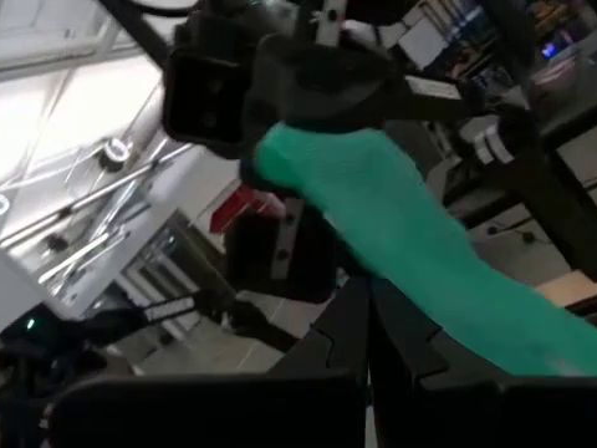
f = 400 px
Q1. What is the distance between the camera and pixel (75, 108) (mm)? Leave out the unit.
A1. 3815

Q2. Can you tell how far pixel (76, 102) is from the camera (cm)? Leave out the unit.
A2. 375.9

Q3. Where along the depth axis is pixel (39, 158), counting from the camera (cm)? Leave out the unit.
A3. 391.0

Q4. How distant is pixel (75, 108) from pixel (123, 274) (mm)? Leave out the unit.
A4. 2432

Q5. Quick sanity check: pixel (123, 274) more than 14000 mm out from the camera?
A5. no

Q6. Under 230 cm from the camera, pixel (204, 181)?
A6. no

